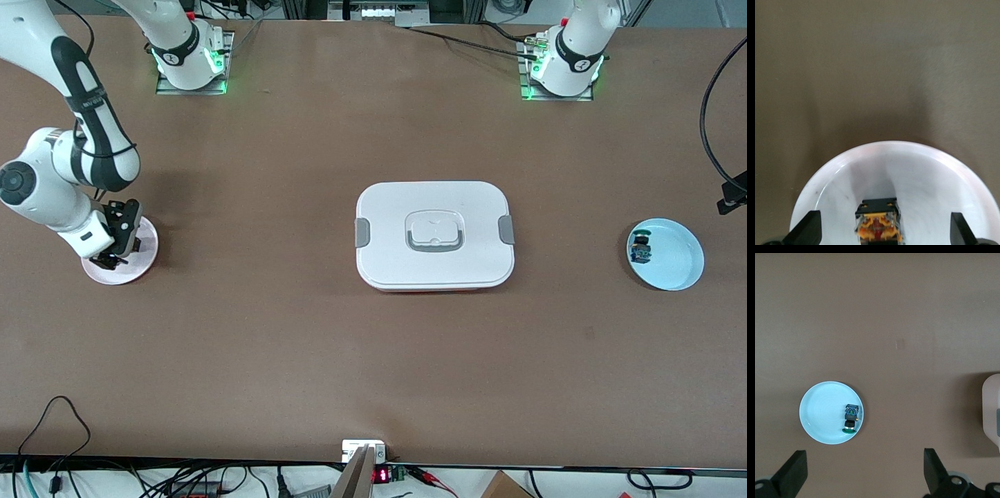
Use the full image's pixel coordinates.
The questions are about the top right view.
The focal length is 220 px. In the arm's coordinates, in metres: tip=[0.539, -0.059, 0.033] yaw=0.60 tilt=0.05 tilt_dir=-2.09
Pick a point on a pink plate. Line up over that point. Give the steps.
Pink plate: at (958, 182)
Where the gripper would land: (889, 208)
Error right in the picture ≈ 0.058 m
Error up in the picture ≈ 0.017 m
Picture right, in the arm's axes = (cos(yaw), sin(yaw)) = (cos(0.60), sin(0.60)) = (0.825, 0.565)
Picture up, in the arm's axes = (-sin(yaw), cos(yaw)) = (-0.565, 0.825)
Move = error right × picture right + error up × picture up = 0.058 × (0.825, 0.565) + 0.017 × (-0.565, 0.825) = (0.038, 0.047) m
Target = tip + move = (0.539, -0.059) + (0.038, 0.047) = (0.577, -0.012) m
Length of the move = √(0.038² + 0.047²) = 0.060 m
Already lined up (within 0.02 m)? 0.060 ≥ 0.02, so no
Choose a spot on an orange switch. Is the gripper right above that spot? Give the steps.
Orange switch: at (880, 228)
Where the gripper would land: (889, 208)
Error right in the picture ≈ -0.007 m
Error up in the picture ≈ -0.014 m
Picture right, in the arm's axes = (cos(yaw), sin(yaw)) = (cos(0.60), sin(0.60)) = (0.825, 0.565)
Picture up, in the arm's axes = (-sin(yaw), cos(yaw)) = (-0.565, 0.825)
Move = error right × picture right + error up × picture up = -0.007 × (0.825, 0.565) + (-0.014) × (-0.565, 0.825) = (0.002, -0.016) m
Target = tip + move = (0.539, -0.059) + (0.002, -0.016) = (0.541, -0.075) m
Length of the move = √(0.002² + (-0.016)²) = 0.016 m
Lined up (within 0.02 m)? 0.016 < 0.02, so yes
